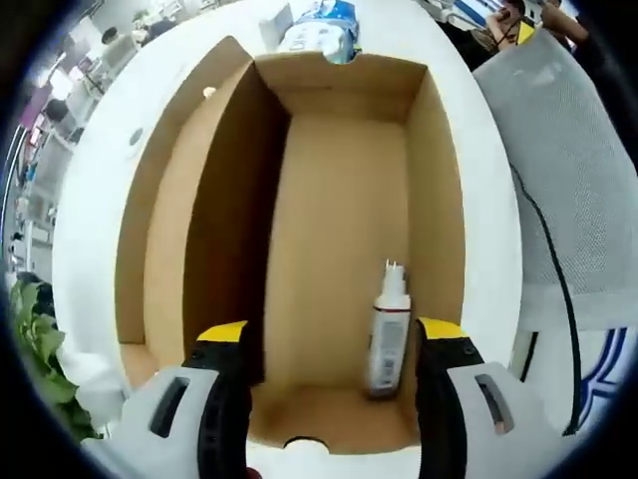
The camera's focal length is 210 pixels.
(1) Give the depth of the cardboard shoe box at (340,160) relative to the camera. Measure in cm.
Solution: Looks like 20.1 cm.
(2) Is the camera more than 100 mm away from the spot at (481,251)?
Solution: Yep.
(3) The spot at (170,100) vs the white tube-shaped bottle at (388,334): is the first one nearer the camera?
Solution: Nope.
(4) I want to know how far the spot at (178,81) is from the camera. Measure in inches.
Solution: Around 9.8 in.
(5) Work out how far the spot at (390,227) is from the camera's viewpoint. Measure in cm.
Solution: Roughly 18.8 cm from the viewpoint.
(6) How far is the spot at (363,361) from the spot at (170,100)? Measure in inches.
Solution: Straight line: 14.2 in.
